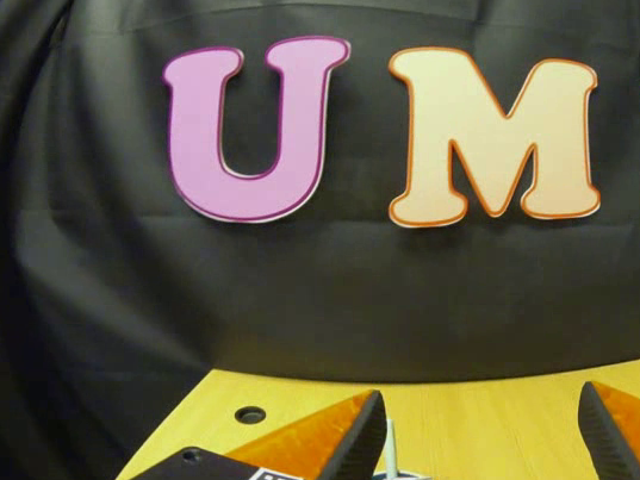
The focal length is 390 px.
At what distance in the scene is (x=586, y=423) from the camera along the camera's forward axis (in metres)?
0.102

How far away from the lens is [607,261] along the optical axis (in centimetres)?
52.6

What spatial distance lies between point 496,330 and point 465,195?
0.916 ft

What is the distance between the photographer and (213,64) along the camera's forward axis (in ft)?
1.944

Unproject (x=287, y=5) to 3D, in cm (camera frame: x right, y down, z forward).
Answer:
(-10.5, -44.5, 55.5)

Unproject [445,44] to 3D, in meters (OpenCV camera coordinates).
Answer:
(0.173, -0.363, 0.525)

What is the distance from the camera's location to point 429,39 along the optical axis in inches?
20.80

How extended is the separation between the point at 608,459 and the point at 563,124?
1.973 feet

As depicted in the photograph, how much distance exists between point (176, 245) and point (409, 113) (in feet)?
1.609

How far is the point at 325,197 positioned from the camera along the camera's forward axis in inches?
24.70

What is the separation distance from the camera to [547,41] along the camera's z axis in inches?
18.89

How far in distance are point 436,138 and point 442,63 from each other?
0.143m

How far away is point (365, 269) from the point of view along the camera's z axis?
0.639 metres

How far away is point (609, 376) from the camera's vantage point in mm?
496

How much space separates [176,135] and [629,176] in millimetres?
814

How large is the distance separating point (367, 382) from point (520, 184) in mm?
512

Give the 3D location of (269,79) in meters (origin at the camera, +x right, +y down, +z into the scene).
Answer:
(-0.106, -0.292, 0.590)

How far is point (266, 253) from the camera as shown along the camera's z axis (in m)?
0.667
